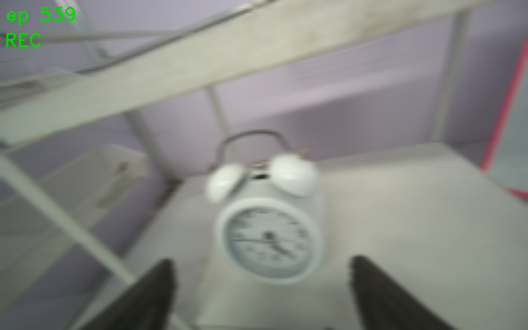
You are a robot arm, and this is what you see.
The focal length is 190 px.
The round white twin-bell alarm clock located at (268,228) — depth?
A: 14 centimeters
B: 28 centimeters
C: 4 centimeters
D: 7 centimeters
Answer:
A
